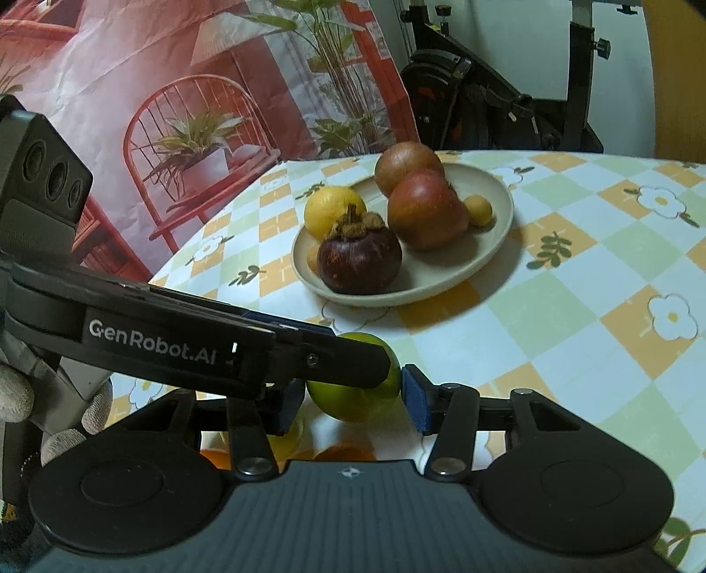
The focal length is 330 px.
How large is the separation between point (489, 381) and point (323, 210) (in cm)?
18.4

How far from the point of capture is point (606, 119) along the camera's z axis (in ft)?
2.375

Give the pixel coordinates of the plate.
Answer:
(494, 229)

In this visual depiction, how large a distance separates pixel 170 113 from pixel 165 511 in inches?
37.10

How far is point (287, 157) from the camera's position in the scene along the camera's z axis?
3.029 feet

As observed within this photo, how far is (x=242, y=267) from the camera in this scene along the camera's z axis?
36.2cm

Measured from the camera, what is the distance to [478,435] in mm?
145

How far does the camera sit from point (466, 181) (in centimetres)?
28.8

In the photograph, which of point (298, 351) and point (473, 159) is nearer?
point (298, 351)

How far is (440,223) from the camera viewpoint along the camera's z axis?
22.1cm

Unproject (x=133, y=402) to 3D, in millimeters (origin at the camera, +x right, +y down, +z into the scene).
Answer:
(-220, 112, 266)

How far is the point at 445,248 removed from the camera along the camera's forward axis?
0.820ft

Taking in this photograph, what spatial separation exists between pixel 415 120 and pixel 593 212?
1.092 m

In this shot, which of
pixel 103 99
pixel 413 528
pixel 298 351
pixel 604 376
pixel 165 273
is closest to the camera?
pixel 413 528

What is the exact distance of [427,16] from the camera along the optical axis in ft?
2.556

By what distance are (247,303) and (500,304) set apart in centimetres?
22.4

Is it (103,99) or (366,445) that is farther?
(103,99)

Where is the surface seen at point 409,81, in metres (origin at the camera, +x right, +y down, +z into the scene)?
(0.217, -0.787, 1.039)
